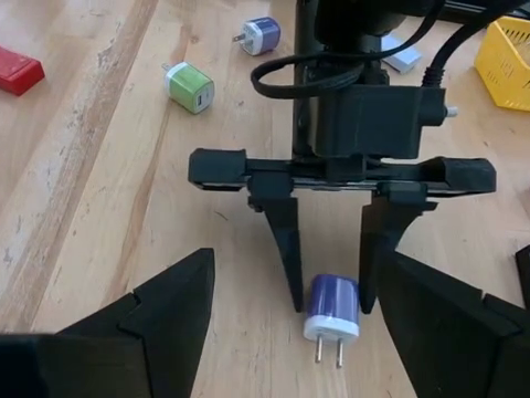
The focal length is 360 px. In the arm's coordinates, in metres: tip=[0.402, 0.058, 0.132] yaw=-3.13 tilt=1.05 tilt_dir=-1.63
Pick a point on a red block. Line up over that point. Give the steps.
Red block: at (3, 67)
Where the gripper would land: (249, 372)
Error right in the image ≈ -0.218 m
Error up in the image ≈ 0.223 m
Image right, in the arm's axes = (cos(yaw), sin(yaw)) = (cos(-3.13), sin(-3.13)) = (-1.000, -0.012)
Image up, in the arm's axes = (-sin(yaw), cos(yaw)) = (0.012, -1.000)
Move = error right * image right + error up * image up = -0.218 * (-1.000, -0.012) + 0.223 * (0.012, -1.000) = (0.221, -0.220) m
Target = tip + move = (0.402, 0.058) + (0.221, -0.220) = (0.623, -0.162) m
Length of the move = sqrt(0.221^2 + (-0.220)^2) = 0.312 m
Lined up to begin with (within 0.02 m)? 0.312 >= 0.02, so no
